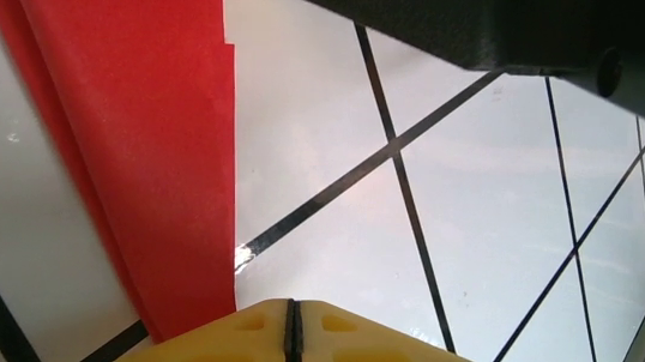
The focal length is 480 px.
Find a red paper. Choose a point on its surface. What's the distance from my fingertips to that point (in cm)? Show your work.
Where the fingertips would meet: at (295, 321), depth: about 9.4 cm
Red paper: at (107, 14), depth: about 8.3 cm
Forward = object depth - fingertip depth = 8.3 - 9.4 = -1.1 cm
Right of the fingertips: about -3.3 cm
Down from the fingertips: about -5.8 cm
Straight-line distance = sqrt(forward^2 + right^2 + down^2) = sqrt((-1.1)^2 + (-3.3)^2 + (-5.8)^2) = 6.8 cm
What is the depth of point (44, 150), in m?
0.079
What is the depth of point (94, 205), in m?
0.085
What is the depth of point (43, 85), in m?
0.078
